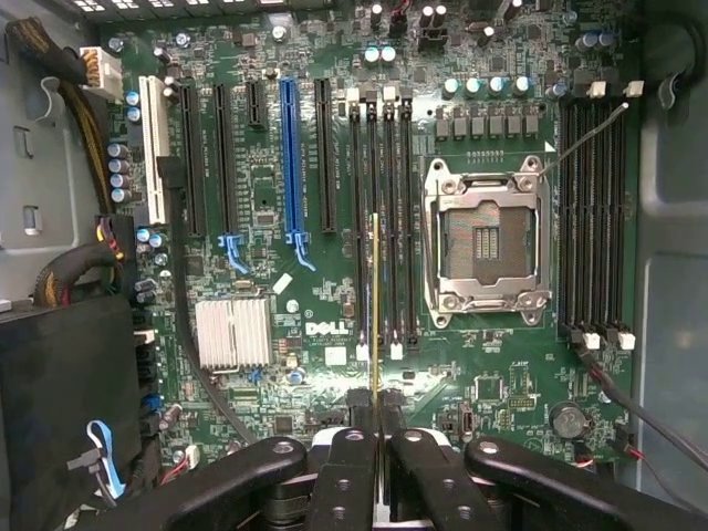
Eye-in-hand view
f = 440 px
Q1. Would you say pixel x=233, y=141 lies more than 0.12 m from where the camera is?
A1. Yes

